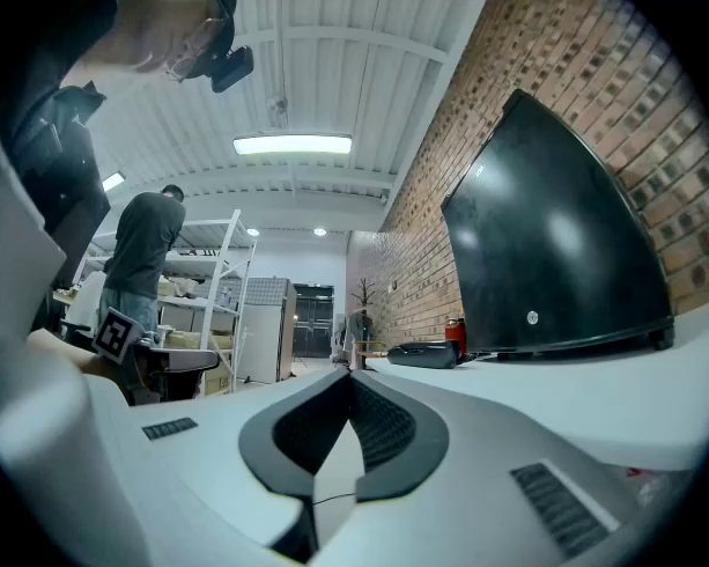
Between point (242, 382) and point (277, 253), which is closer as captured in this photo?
point (242, 382)

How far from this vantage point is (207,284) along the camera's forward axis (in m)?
2.23

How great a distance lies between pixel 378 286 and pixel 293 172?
187.9cm

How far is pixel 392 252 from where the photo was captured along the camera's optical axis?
2.04 m

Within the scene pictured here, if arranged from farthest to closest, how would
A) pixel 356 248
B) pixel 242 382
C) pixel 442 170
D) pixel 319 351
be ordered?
pixel 319 351 > pixel 356 248 > pixel 242 382 > pixel 442 170

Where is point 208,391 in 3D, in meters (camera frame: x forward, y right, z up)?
(1.140, -1.301, -0.959)

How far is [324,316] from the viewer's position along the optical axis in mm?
4921

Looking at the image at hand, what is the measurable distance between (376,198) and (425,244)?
157.1cm

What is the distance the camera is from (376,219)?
249.4cm

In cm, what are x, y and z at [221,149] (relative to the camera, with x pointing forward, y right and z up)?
(159.9, -171.3, 171.8)

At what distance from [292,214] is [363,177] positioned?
1.19 meters

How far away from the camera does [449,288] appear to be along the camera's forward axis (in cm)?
100.8

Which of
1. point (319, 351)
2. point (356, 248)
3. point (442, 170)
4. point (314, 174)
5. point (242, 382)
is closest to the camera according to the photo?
point (442, 170)

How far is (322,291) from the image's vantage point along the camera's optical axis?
4979mm

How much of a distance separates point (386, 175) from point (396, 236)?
3.056 feet

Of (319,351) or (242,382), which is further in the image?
(319,351)

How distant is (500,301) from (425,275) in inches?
41.62

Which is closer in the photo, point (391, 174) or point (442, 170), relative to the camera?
point (442, 170)

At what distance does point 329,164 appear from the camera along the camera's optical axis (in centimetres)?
202.9

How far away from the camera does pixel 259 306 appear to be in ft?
9.10

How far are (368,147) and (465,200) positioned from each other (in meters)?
1.99

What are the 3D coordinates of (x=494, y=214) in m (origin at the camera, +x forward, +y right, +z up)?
(0.297, 0.296, 0.147)

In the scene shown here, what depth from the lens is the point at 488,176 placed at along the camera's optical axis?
0.972ft
